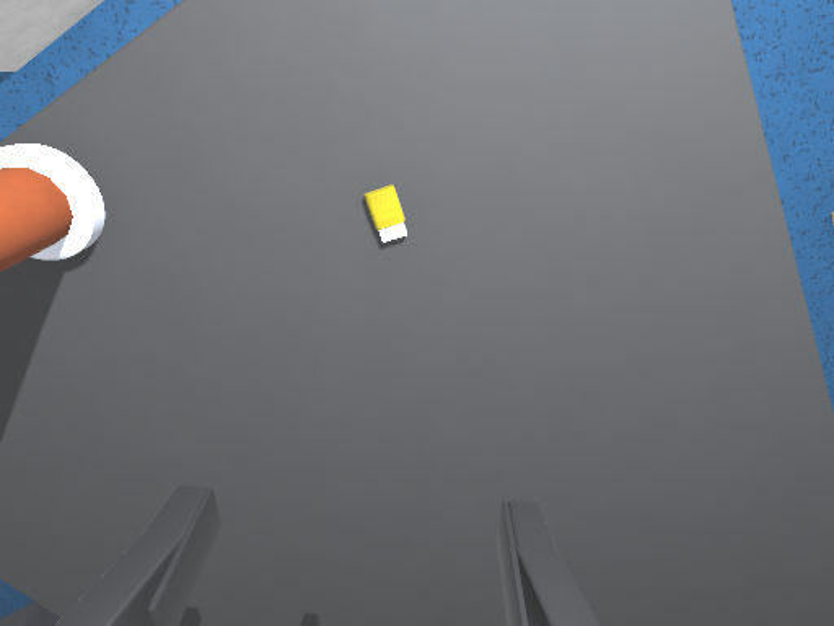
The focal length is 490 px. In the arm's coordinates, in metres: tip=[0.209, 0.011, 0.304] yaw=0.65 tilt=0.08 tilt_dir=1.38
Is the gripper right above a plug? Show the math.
Plug: at (386, 212)
Going straight down, the gripper lands at: (382, 225)
Gap right in the picture ~ 0.003 m
Gap up in the picture ~ 0.011 m
Picture right, in the arm's axes = (cos(yaw), sin(yaw)) = (cos(0.65), sin(0.65)) = (0.796, 0.605)
Picture up, in the arm's axes = (-sin(yaw), cos(yaw)) = (-0.605, 0.796)
Move = gap right * picture right + gap up * picture up = 0.003 * (0.796, 0.605) + 0.011 * (-0.605, 0.796) = (-0.004, 0.011) m
New position = tip + move = (0.209, 0.011) + (-0.004, 0.011) = (0.205, 0.022) m
Length of the move = sqrt((-0.004)**2 + 0.011**2) = 0.012 m
Lined up (within 0.02 m)? 0.012 < 0.02, so yes
